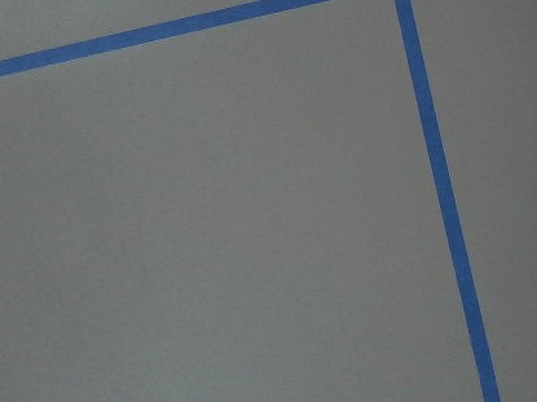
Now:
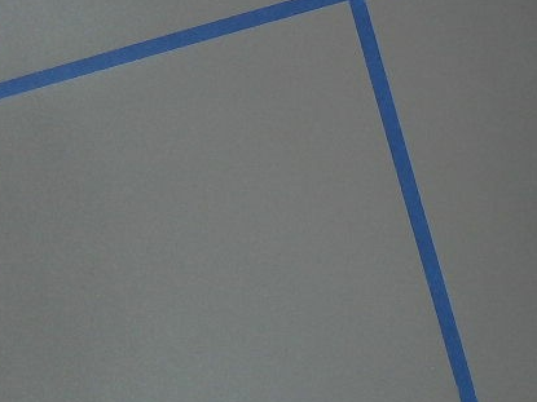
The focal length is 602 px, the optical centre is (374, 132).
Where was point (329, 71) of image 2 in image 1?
[368, 56]
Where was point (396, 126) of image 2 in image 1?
[432, 113]
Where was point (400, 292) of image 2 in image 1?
[427, 278]
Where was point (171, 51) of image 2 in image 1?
[213, 28]
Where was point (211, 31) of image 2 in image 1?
[254, 10]
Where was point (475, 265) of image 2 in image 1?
[503, 255]
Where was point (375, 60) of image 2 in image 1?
[415, 47]
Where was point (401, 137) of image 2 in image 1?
[436, 125]
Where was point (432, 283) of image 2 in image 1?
[459, 271]
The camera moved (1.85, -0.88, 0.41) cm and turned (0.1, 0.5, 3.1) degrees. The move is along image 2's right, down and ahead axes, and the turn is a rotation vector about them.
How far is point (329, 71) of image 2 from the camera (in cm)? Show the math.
In image 1: (368, 56)
Lens distortion: small
Without the rotation = (368, 56) rotated by (-0.1, -0.5, -3.1) degrees = (359, 58)
Disparity in x = 359 − 329 = 30 px
Pixels from centre = 359 − 374 = -15 px
Depth = (focal length × move right − pixels from centre × move ahead) ÷ disparity = (602 × 1.85 − (-15) × 0.41) ÷ 30 = (1113.7 − (-6.15)) ÷ 30 = 1119.85 ÷ 30 = 37.3 cm
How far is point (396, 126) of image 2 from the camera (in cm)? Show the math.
In image 1: (432, 113)
Lens distortion: small
Without the rotation = (432, 113) rotated by (-0.1, -0.5, -3.1) degrees = (426, 111)
Disparity in x = 426 − 396 = 30 px
Pixels from centre = 426 − 374 = 52 px
Depth = (focal length × move right − pixels from centre × move ahead) ÷ disparity = (602 × 1.85 − 52 × 0.41) ÷ 30 = (1113.7 − 21.32) ÷ 30 = 1092.38 ÷ 30 = 36.4 cm
